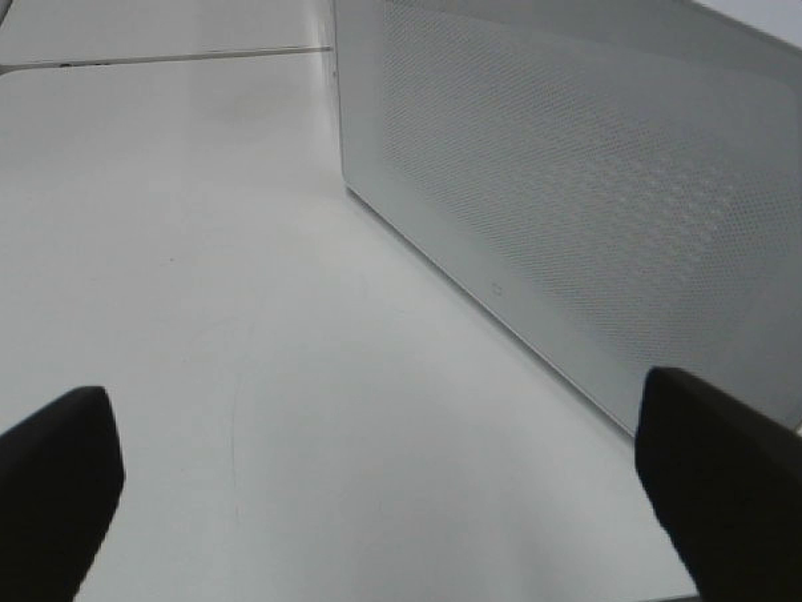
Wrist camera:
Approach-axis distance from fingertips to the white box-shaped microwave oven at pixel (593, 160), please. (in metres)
Roughly 0.210 m.
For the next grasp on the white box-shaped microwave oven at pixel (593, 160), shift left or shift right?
Looks like right.
